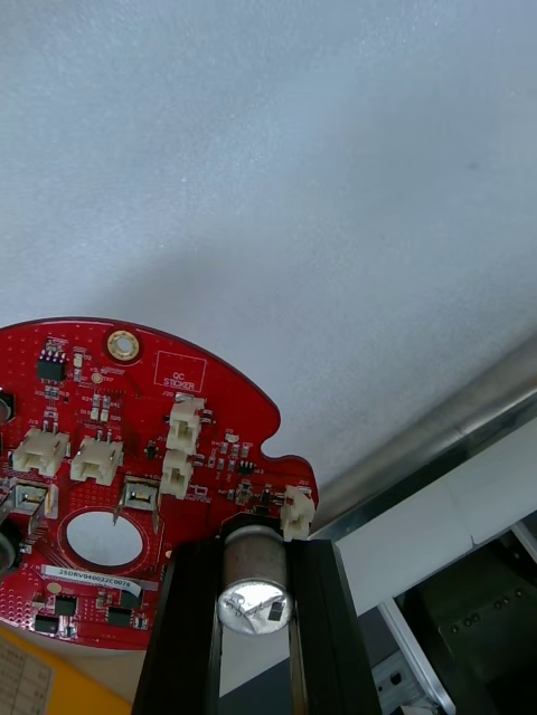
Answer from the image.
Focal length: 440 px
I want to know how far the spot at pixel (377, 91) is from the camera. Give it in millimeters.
Maybe 136 millimeters.
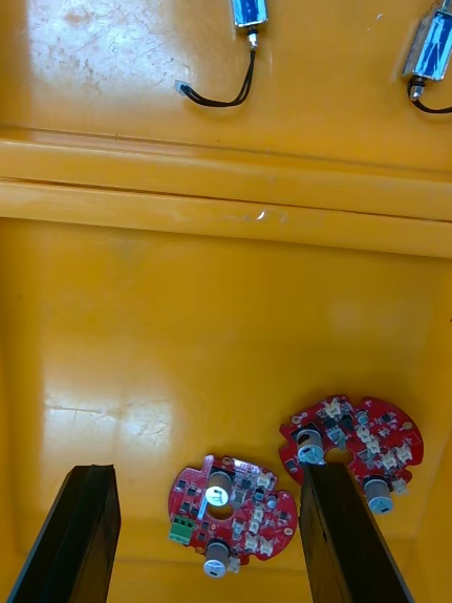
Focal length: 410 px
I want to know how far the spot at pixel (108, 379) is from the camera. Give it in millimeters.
Maybe 269 millimeters.
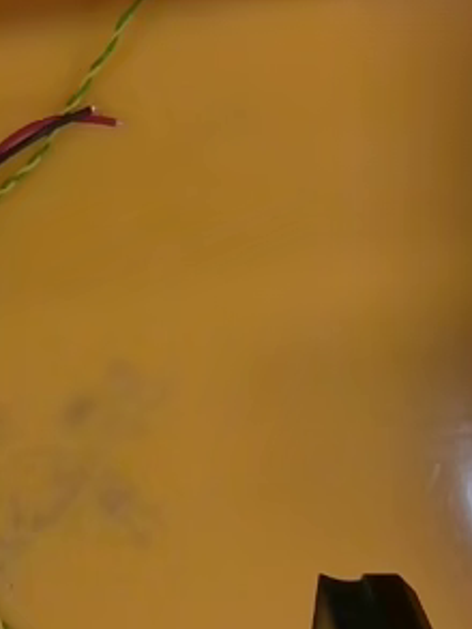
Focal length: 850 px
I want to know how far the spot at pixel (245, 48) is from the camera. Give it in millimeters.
Maybe 203 millimeters.
